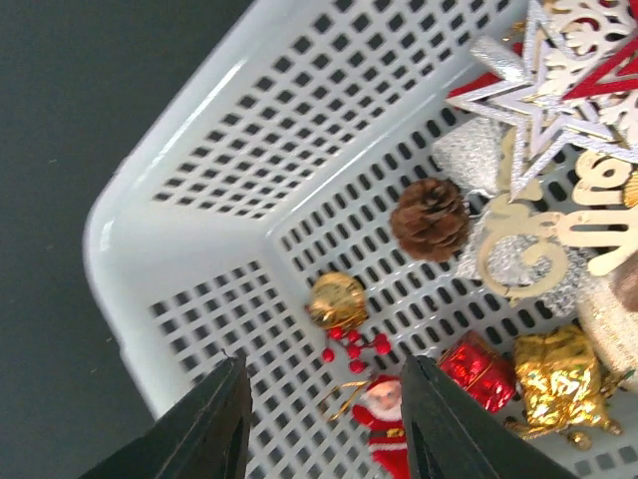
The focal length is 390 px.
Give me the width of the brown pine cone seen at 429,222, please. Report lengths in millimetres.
Approximately 35 millimetres.
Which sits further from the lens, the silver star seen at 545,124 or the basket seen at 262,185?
The basket sits farther back.
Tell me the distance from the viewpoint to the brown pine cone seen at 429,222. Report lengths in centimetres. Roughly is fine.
The camera is 18 centimetres from the brown pine cone seen at 429,222.
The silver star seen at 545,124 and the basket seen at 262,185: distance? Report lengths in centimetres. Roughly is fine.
approx 14 centimetres
